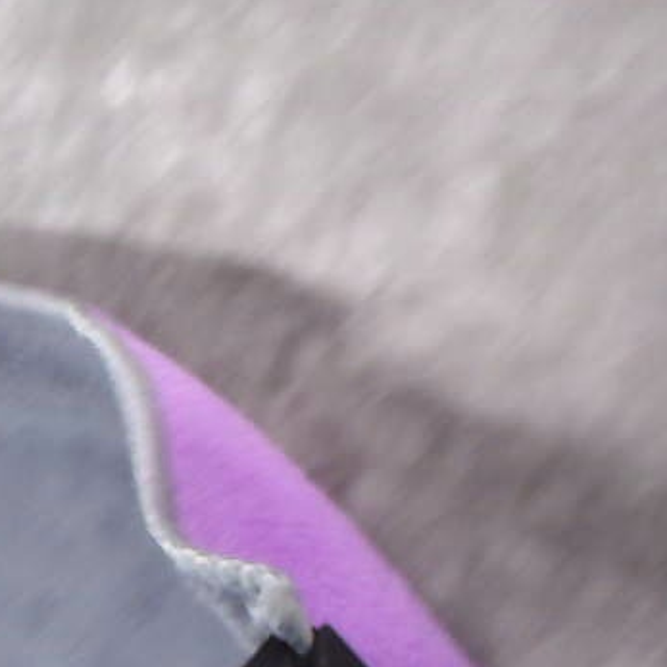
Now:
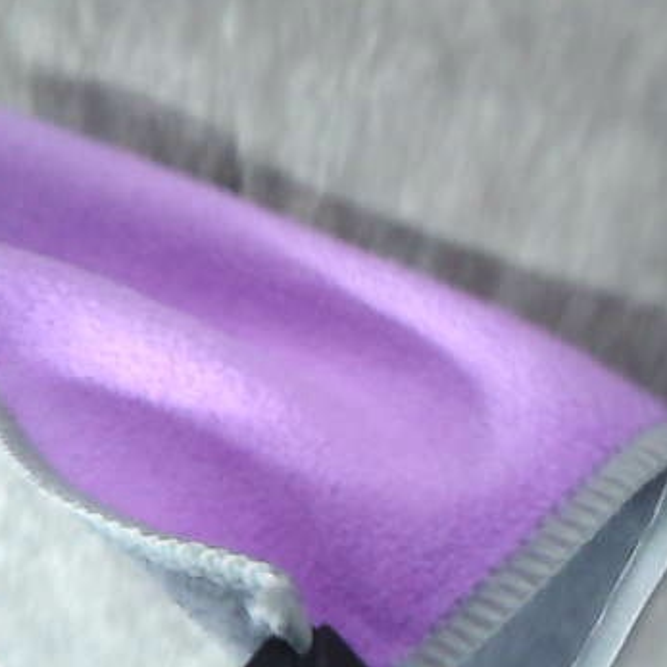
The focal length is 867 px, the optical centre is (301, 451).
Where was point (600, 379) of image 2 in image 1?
out of view
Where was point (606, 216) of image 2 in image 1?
out of view
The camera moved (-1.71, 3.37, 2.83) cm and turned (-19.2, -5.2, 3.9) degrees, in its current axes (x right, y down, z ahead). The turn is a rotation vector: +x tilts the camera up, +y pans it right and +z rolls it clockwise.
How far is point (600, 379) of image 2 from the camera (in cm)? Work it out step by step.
In image 1: out of view, so can't triangulate
Depth ≈ 15.3 cm
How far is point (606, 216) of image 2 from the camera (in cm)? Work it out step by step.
In image 1: out of view, so can't triangulate
Depth ≈ 15.0 cm
